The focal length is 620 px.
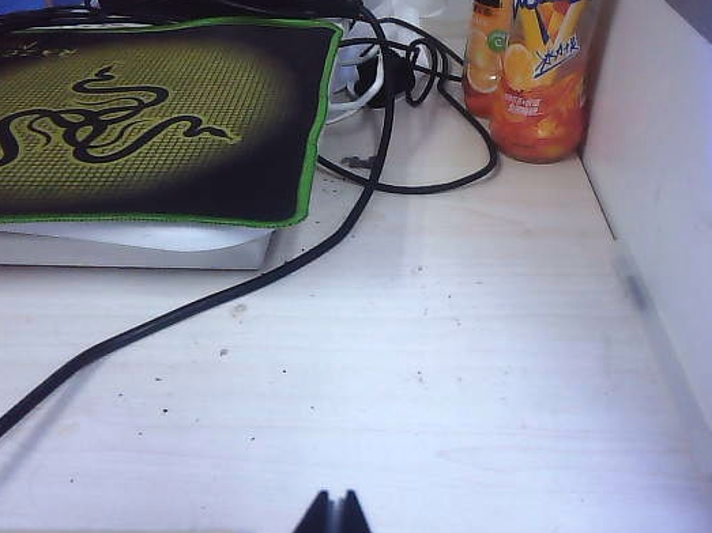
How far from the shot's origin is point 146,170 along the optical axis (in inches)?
12.10

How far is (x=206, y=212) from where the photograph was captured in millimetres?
280

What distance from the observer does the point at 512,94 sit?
41.4 centimetres

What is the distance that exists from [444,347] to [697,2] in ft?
0.645

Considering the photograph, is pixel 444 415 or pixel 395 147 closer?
pixel 444 415

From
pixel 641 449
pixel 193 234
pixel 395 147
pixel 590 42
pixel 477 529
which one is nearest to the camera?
pixel 477 529

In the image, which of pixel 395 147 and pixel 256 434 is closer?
pixel 256 434

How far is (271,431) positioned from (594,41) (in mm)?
325

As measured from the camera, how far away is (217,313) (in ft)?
1.062

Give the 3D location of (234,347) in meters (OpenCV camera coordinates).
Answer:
(-0.058, 0.039, 0.304)

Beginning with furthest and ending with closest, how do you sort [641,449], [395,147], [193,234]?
[395,147]
[193,234]
[641,449]

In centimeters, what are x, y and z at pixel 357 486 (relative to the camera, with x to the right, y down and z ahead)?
(0.1, 8.5, 24.4)

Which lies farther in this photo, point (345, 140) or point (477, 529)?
point (345, 140)

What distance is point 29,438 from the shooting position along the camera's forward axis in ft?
0.880

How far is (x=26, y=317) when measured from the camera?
32.5cm

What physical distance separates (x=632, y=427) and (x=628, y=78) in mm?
205

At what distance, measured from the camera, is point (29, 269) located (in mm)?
355

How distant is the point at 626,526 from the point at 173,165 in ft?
0.834

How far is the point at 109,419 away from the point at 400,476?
12.7cm

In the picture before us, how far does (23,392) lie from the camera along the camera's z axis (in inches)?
11.31

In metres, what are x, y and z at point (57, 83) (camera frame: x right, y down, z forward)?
(-0.184, -0.113, 0.394)

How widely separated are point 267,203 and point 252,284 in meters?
0.066

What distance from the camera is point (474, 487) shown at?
24.1 cm
